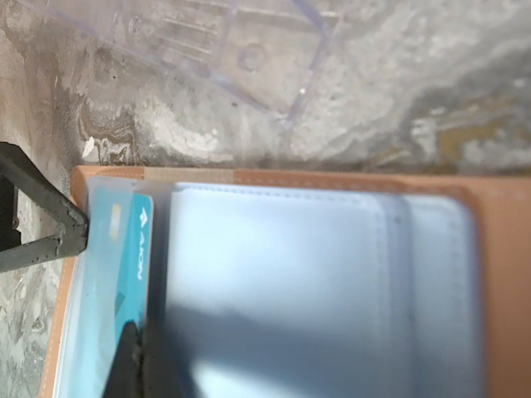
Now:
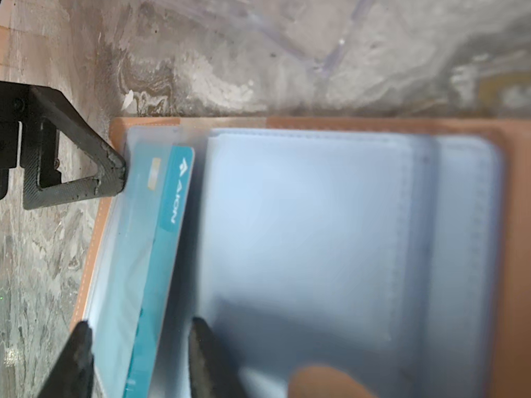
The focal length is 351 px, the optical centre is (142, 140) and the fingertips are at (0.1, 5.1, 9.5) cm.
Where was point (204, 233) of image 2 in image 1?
[178, 294]
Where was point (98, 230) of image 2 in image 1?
[63, 289]
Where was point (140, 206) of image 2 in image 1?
[104, 257]
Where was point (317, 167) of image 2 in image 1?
[288, 226]
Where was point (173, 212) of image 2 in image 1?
[138, 267]
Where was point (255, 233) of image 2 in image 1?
[230, 292]
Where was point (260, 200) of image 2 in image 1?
[234, 259]
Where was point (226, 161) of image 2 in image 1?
[193, 218]
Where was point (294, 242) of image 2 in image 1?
[274, 305]
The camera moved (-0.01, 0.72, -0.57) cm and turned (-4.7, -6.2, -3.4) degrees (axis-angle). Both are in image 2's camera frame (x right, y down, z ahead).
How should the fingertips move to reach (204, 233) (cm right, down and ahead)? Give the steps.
Match in image 1: (178, 294)
Lens distortion: small, but non-square pixels can throw off triangulation
Estimated depth: about 10.5 cm
Right of the camera: about 1.8 cm
Down from the camera: about 2.6 cm
Offset = (right, down, depth) - fingertips = (1.8, 2.6, 10.5) - (0.1, 5.1, 9.5) = (1.7, -2.5, 1.0) cm
Would the fingertips close on that exact spot? no
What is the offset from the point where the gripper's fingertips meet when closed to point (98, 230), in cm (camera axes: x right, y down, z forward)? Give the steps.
Match in image 1: (63, 289)
Lens distortion: small, but non-square pixels can throw off triangulation
Estimated depth: about 17.5 cm
Right of the camera: about -2.2 cm
Down from the camera: about 4.2 cm
Offset = (right, down, depth) - fingertips = (-2.2, 4.2, 17.5) - (0.1, 5.1, 9.5) = (-2.3, -0.9, 8.0) cm
Would the fingertips close on that exact spot? no
